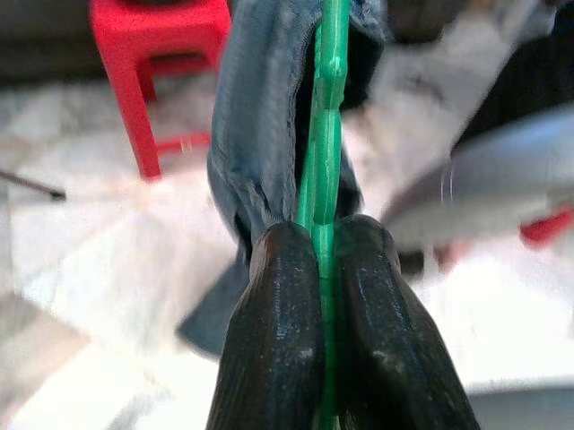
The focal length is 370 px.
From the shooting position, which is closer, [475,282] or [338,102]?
[338,102]

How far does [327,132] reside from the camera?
88mm

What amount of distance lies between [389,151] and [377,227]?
1008 millimetres

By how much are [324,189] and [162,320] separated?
0.78 m

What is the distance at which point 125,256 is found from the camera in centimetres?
84.7

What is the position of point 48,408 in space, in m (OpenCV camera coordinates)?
(-0.450, 0.370, 0.686)

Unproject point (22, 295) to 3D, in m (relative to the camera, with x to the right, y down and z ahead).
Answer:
(-0.577, 0.179, 0.792)

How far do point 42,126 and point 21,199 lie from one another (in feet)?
0.78

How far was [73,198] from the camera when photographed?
0.91 metres

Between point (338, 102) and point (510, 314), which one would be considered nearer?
point (338, 102)

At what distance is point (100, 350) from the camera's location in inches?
29.16

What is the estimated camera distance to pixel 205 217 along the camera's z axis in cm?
91.2

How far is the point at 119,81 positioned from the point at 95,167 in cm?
30.1

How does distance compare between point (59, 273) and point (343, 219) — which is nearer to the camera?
point (343, 219)

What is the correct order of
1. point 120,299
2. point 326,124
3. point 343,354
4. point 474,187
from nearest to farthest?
point 343,354 < point 326,124 < point 474,187 < point 120,299

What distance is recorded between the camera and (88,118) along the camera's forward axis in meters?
1.04

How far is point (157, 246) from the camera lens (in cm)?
86.4

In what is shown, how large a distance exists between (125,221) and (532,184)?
0.86 m

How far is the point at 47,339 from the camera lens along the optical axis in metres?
0.75

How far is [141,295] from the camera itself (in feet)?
2.64

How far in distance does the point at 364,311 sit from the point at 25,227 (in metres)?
1.03

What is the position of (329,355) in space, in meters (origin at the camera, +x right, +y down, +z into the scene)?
(0.008, 0.027, 0.068)

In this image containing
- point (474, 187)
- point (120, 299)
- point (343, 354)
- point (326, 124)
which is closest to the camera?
point (343, 354)
